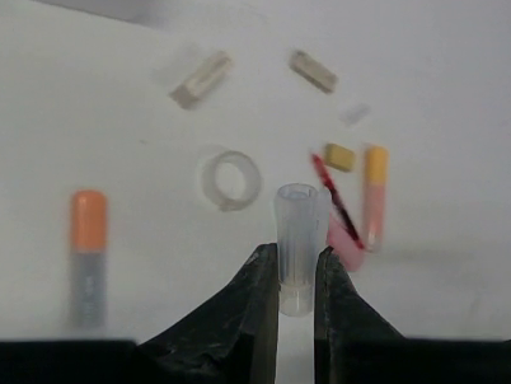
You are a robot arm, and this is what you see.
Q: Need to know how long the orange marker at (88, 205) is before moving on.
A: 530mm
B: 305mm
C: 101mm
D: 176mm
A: C
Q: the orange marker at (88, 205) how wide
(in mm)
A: 23mm.
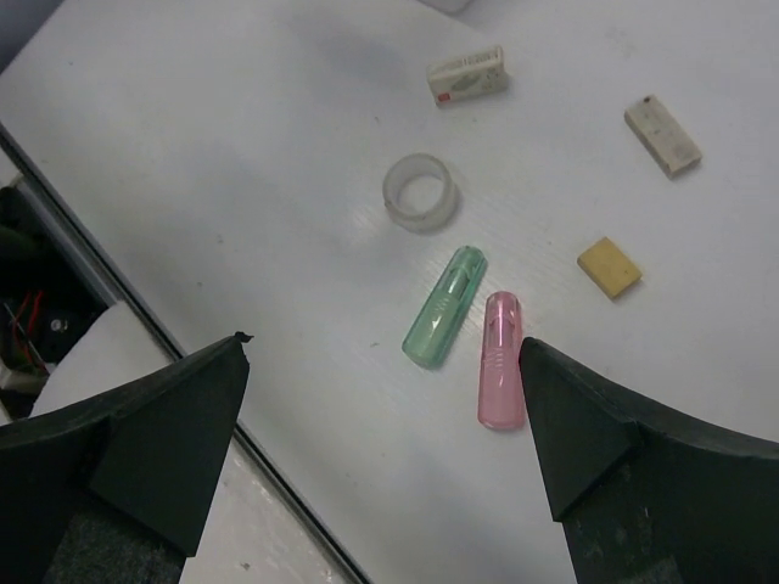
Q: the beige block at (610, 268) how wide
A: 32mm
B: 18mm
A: A
